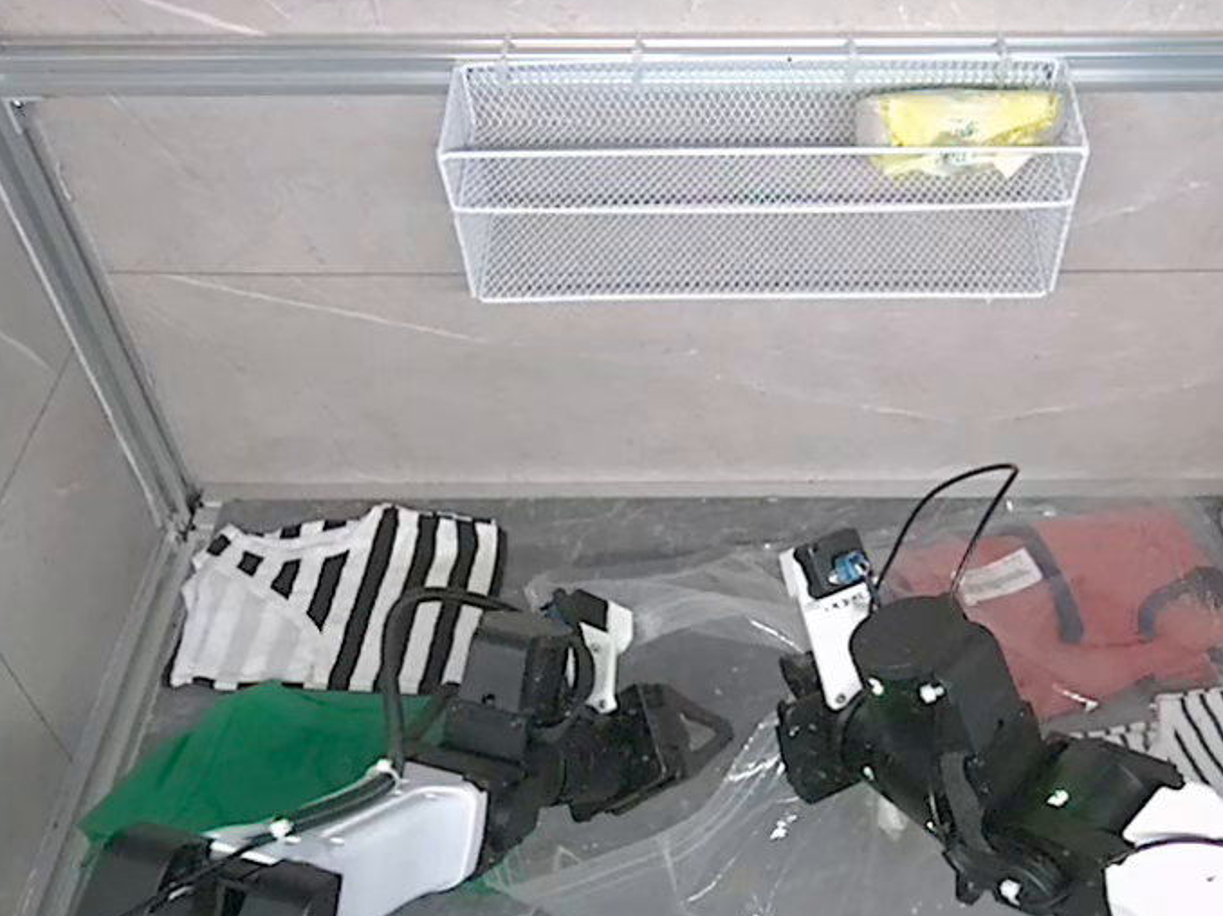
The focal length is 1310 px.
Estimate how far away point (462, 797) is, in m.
0.683
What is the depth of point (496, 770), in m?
0.725
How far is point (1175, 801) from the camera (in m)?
0.581
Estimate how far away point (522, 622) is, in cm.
77.1
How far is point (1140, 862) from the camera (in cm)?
55.9
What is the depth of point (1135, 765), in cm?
60.3
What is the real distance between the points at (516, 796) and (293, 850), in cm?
19.4
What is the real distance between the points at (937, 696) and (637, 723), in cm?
29.2
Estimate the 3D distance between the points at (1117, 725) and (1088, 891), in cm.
50.3
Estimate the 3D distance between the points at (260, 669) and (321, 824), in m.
0.567
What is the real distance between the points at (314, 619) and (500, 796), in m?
0.498
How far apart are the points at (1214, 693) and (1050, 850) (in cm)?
54.0
